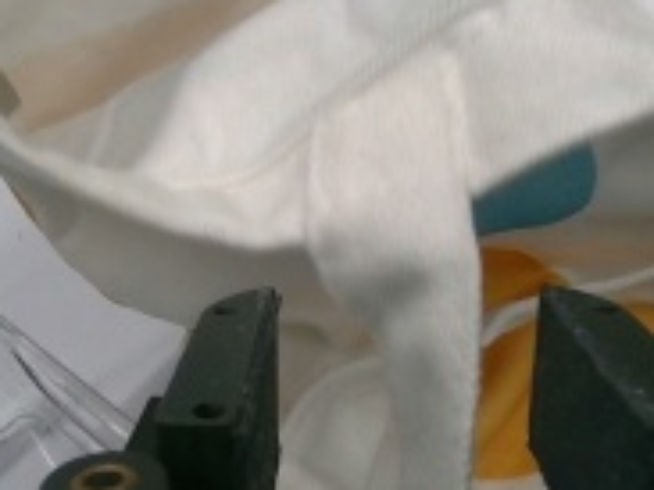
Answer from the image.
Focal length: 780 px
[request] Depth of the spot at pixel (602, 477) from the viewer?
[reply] About 8 centimeters.
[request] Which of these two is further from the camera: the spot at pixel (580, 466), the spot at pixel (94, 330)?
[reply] The spot at pixel (94, 330).
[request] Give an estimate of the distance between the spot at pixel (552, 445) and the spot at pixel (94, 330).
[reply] About 23 centimeters.
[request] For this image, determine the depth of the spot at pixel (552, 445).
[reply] About 9 centimeters.
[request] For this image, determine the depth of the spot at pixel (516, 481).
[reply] About 22 centimeters.
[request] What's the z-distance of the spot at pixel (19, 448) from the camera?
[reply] About 26 centimeters.
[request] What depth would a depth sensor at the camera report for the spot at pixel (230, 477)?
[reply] About 7 centimeters.
